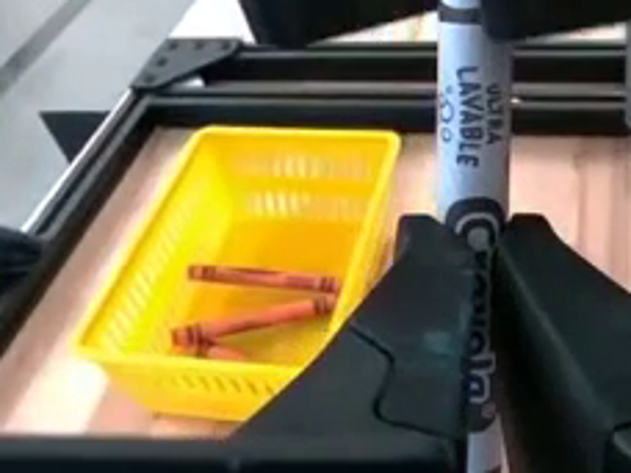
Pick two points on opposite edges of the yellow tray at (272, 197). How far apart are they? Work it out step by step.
Actual size ≈ 15.5 cm
Opposite edges: (161, 412), (328, 132)
Apparent size = √((328 - 161)² + (412 - 132)²) = 326 px
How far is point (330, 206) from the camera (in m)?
0.478
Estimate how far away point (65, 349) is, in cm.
44.4
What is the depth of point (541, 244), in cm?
9.4
